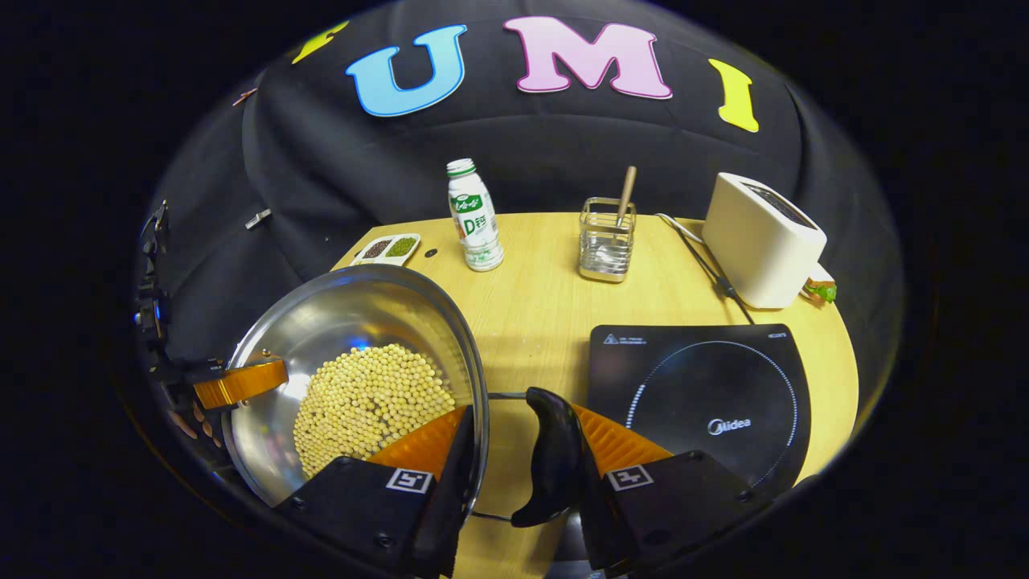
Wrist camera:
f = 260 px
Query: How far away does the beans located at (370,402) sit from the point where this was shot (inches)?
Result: It's 7.2 in away.
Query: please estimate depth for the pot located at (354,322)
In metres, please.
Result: 0.215 m from the camera.
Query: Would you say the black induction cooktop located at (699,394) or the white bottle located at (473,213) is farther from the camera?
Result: The more distant is the white bottle.
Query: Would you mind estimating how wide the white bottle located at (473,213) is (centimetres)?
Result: I'd put it at 6.3 cm.
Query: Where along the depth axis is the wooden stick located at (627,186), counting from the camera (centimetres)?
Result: Approximately 34.7 cm.
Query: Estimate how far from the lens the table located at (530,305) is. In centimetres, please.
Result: Approximately 36.1 cm.
